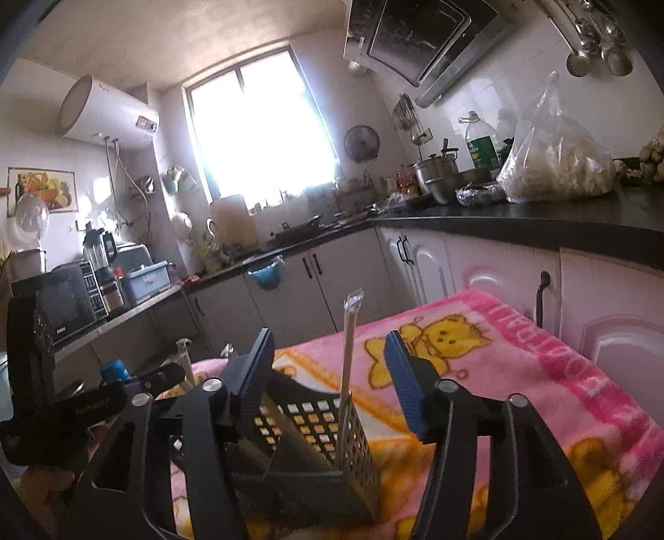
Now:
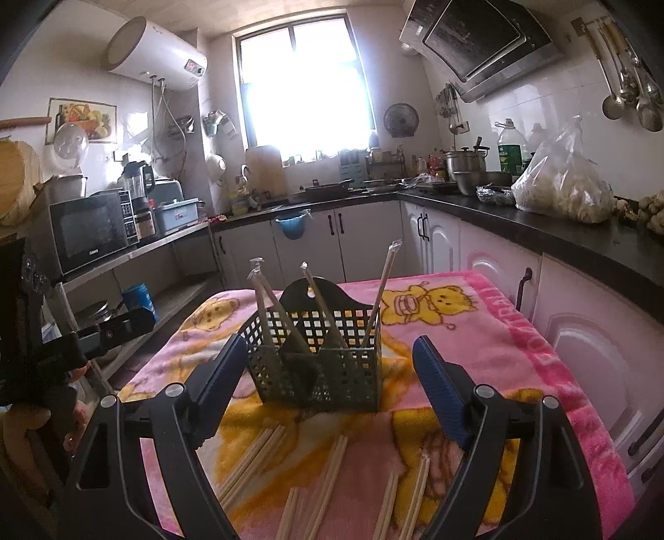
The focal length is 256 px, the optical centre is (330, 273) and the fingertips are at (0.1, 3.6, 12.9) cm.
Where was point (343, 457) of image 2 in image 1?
out of view
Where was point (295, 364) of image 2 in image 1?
[250, 485]
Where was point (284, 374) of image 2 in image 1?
[240, 494]
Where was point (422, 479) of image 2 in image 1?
out of view
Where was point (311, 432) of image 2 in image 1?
out of view
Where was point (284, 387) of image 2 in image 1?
[245, 501]
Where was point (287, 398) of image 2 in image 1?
[255, 510]
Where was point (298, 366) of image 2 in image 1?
[256, 488]
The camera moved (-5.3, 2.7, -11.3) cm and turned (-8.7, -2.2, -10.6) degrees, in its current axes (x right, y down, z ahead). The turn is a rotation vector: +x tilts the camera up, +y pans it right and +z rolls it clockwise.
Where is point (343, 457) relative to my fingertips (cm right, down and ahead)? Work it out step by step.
Same point in image 1: out of view, so can't triangulate
Depth by eye ≈ 23.2 cm
Right of the camera ≈ 1.4 cm
Down from the camera ≈ 20.6 cm
Offset = (right, down, depth) - fingertips = (1.4, 20.6, 23.2) - (0.1, 3.6, 12.9) = (1.3, 17.0, 10.3) cm
Would closing now pinch that exact spot? no
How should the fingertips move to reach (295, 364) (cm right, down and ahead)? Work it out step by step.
Same point in image 1: (250, 485)
Lens distortion: too large to triangulate
Depth by eye ≈ 28.9 cm
Right of the camera ≈ -4.2 cm
Down from the camera ≈ 10.8 cm
Offset = (right, down, depth) - fingertips = (-4.2, 10.8, 28.9) - (0.1, 3.6, 12.9) = (-4.3, 7.2, 16.0) cm
Would closing now pinch that exact spot? no
